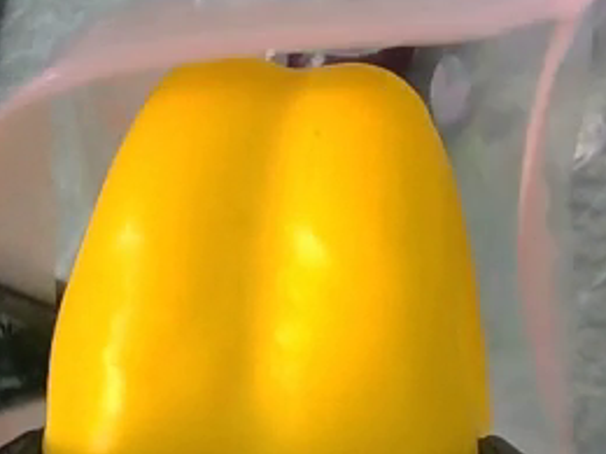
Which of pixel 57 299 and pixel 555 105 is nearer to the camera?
pixel 57 299

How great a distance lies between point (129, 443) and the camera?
116mm

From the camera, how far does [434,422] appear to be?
120 mm

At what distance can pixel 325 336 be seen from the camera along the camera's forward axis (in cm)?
11.9

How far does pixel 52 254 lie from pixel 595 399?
23.1cm

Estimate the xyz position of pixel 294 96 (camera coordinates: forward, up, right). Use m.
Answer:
(0.135, 0.018, -0.001)

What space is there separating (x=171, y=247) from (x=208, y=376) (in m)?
0.018

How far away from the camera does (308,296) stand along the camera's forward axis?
12.1cm

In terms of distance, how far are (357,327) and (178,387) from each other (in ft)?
0.081

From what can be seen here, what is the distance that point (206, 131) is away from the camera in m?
0.130

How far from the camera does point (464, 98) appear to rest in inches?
13.99

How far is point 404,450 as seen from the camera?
118 mm

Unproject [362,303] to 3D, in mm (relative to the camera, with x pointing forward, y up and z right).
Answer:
(120, -10, 8)

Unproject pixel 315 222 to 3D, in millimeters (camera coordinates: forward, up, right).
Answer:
(124, 0, 2)

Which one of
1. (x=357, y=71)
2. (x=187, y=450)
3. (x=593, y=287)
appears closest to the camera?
(x=187, y=450)

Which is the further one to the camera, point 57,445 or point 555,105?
point 555,105

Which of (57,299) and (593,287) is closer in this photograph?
(57,299)

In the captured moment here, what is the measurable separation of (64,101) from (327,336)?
0.056 meters

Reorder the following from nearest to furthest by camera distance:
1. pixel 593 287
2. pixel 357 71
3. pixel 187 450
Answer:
pixel 187 450 < pixel 357 71 < pixel 593 287

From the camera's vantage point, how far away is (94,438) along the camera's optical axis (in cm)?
11.7

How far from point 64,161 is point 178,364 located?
1.82 inches

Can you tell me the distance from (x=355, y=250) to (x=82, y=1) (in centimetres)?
39.0

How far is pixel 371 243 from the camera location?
12.3 cm
